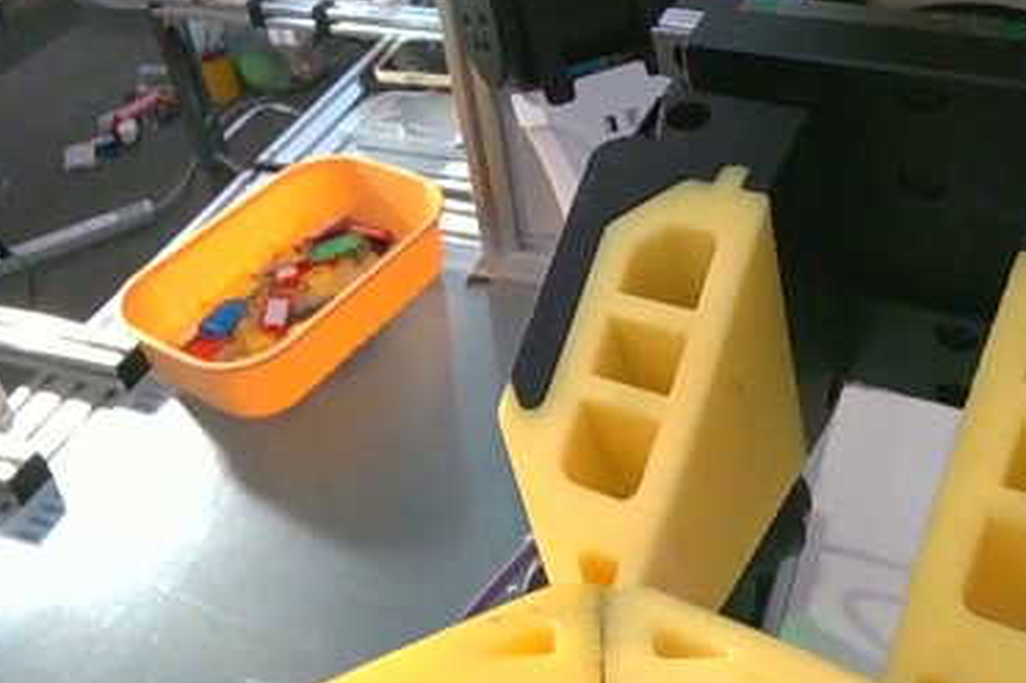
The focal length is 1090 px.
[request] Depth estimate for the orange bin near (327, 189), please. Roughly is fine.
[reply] 92 cm
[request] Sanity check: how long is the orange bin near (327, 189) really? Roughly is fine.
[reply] 25 cm
